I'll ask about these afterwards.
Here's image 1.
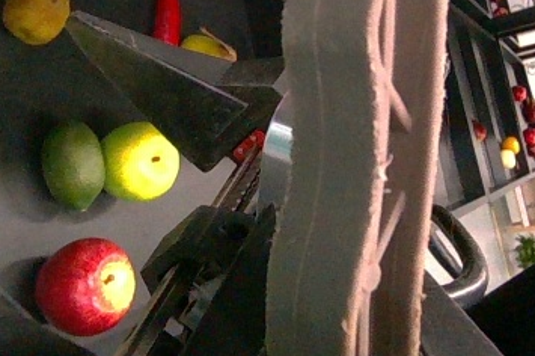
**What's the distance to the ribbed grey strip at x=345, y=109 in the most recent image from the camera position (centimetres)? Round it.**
6 centimetres

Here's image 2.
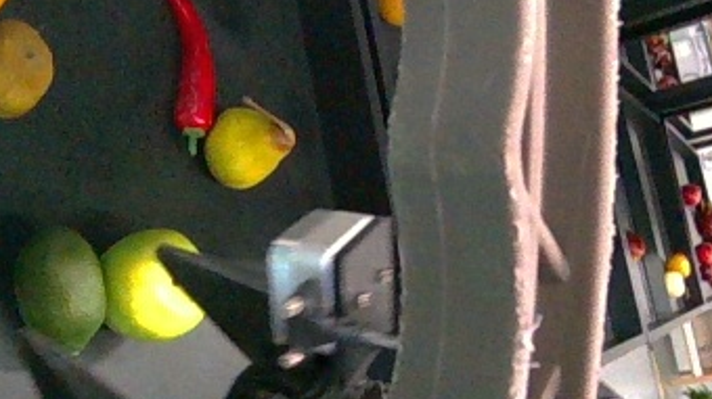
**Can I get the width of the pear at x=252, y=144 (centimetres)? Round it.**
8 centimetres

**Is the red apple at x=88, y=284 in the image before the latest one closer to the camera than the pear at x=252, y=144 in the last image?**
yes

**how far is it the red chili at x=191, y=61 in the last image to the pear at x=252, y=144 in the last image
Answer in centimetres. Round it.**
9 centimetres

